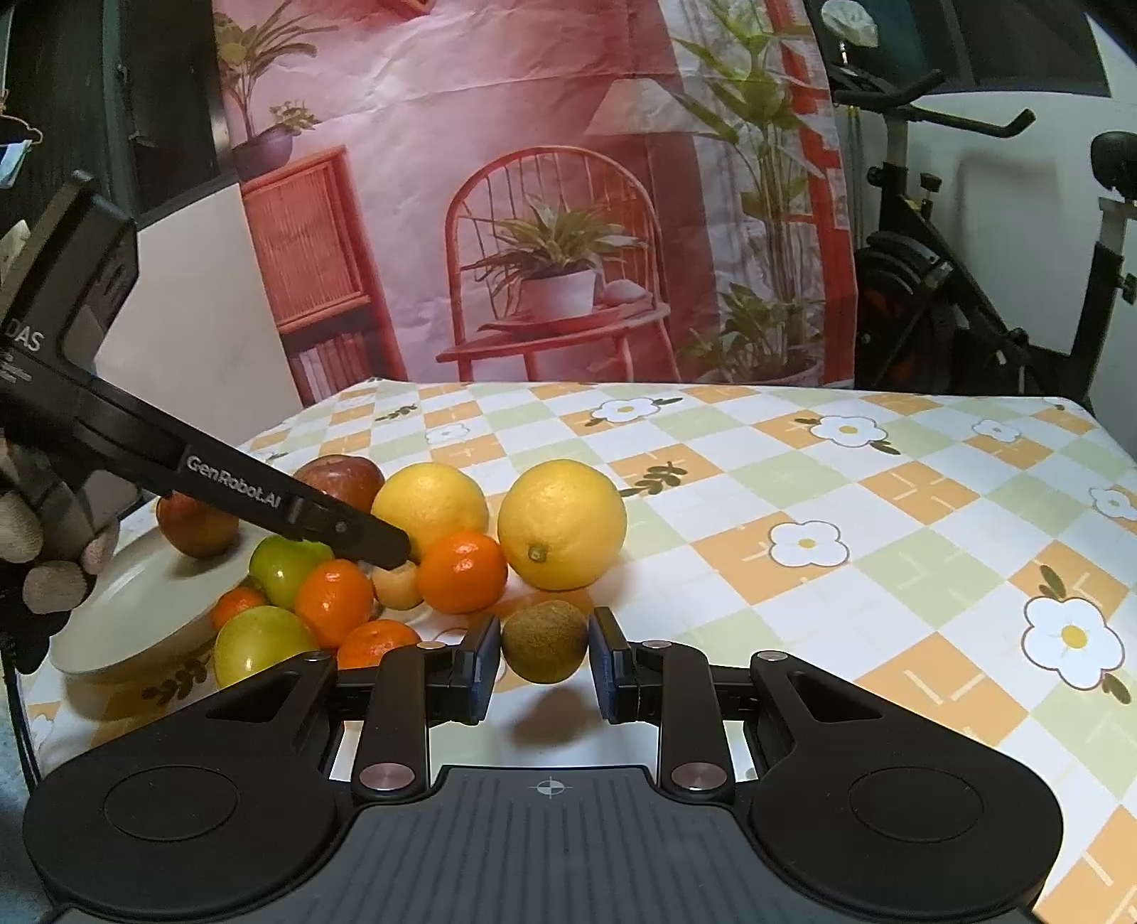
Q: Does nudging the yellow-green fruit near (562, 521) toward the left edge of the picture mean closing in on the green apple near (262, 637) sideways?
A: yes
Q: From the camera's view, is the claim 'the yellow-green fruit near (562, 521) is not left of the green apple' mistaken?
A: no
